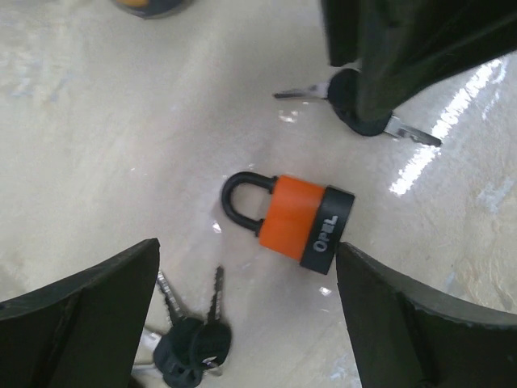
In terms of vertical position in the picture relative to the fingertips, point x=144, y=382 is further down.
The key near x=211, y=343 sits 8.5 cm from the gripper's fingertips.
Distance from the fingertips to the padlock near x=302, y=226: 3.4 cm.
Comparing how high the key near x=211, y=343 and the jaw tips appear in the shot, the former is lower.
